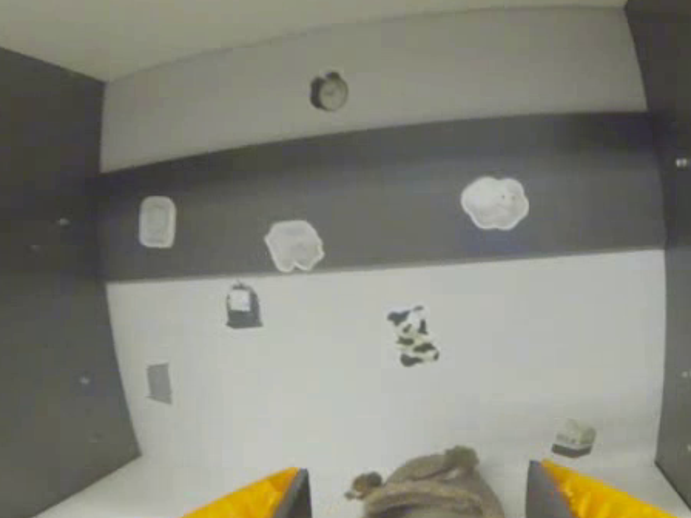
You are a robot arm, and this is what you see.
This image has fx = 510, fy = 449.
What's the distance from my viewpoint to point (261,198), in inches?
15.5 inches
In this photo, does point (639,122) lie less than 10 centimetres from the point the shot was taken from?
no
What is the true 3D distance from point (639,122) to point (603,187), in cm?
6.7 centimetres
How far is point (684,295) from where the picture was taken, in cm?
28.4 centimetres
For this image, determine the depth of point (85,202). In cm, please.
41.6 centimetres
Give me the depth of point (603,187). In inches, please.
12.8 inches
